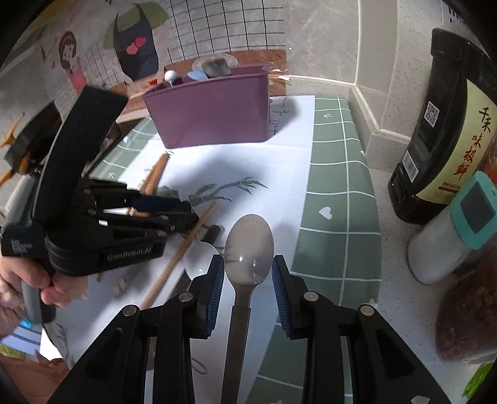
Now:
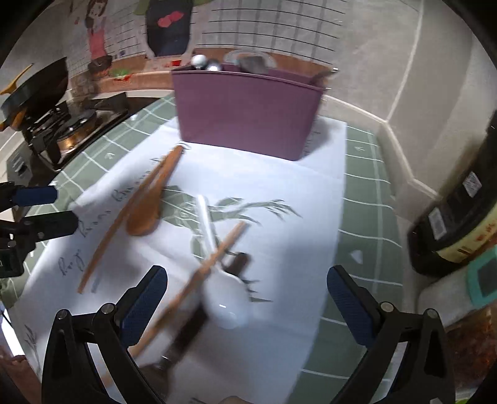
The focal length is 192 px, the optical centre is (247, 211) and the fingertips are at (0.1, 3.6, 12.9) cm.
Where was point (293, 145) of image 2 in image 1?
[257, 129]
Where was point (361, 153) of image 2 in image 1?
[330, 119]
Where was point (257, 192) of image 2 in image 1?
[229, 175]
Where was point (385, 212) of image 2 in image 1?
[352, 167]
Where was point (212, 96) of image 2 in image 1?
[178, 107]
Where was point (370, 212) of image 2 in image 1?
[337, 170]
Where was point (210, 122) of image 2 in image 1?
[185, 128]
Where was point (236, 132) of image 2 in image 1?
[207, 130]
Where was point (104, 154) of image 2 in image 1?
[107, 175]
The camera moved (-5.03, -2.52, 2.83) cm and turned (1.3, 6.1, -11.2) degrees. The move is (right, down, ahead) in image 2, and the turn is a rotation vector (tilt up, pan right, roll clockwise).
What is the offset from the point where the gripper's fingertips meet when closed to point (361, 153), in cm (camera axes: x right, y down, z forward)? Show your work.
Match in image 1: (330, 119)
Lens distortion: too large to triangulate
Depth by eye ≈ 25.7 cm
Right of the camera ≈ 18.2 cm
Down from the camera ≈ -9.2 cm
From the fingertips = (right, down, depth) - fingertips = (18.2, -9.2, 25.7) - (0.1, 3.6, 12.9) = (18.1, -12.8, 12.8) cm
Between the fingers? no
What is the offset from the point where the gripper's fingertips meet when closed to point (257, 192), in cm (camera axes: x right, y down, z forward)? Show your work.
Match in image 1: (229, 175)
Lens distortion: small
With the camera's turn undone = (229, 175) rotated by (-1.3, -6.1, 11.2) degrees = (215, 174)
Shift in x = 215 - 257 = -42 px
Pixels from centre = 215 - 247 = -32 px
Depth = (focal length × move right - pixels from centre × move ahead) / shift = (192 × (-5.03) - (-32) × 2.83) / (-42) = (-965.76 - (-90.56)) / (-42) = -875.2 / (-42) = 20.8 cm
Right of the camera = (x - centre x) × depth / focal length = (257 - 247) × 20.8 / 192 = 1.1 cm
Down from the camera = (y - centre y) × depth / focal length = (192 - 211) × 20.8 / 192 = -2.1 cm
From the fingertips = (right, down, depth) - fingertips = (1.1, -2.1, 20.8) - (0.1, 3.6, 12.9) = (1.0, -5.7, 7.9) cm
Between the fingers? no
